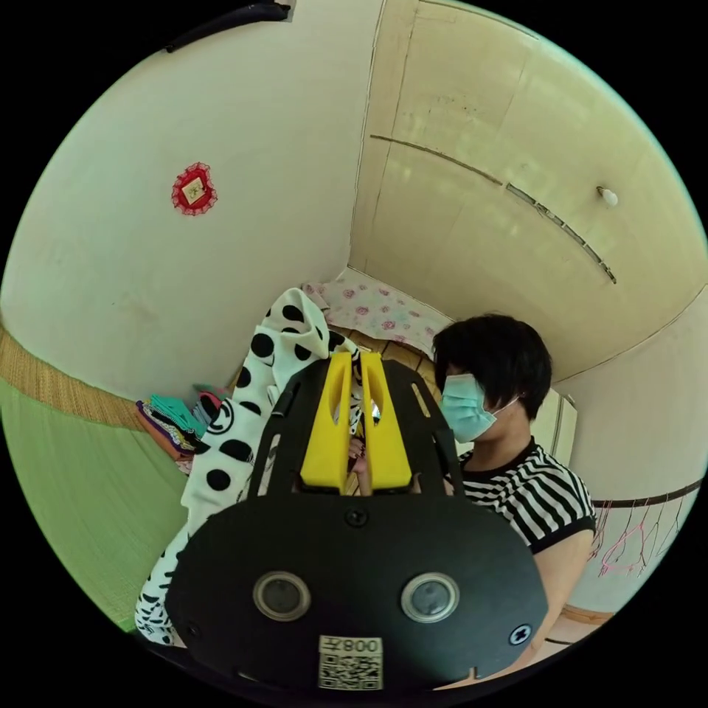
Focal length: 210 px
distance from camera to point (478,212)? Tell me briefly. It's 1.51 meters away.
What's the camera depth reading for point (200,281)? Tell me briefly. 1.19 meters from the camera.
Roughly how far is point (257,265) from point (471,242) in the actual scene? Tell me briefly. Just about 2.19 meters.
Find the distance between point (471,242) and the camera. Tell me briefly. Roughly 1.84 meters from the viewpoint.
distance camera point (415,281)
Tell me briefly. 2.80 meters.
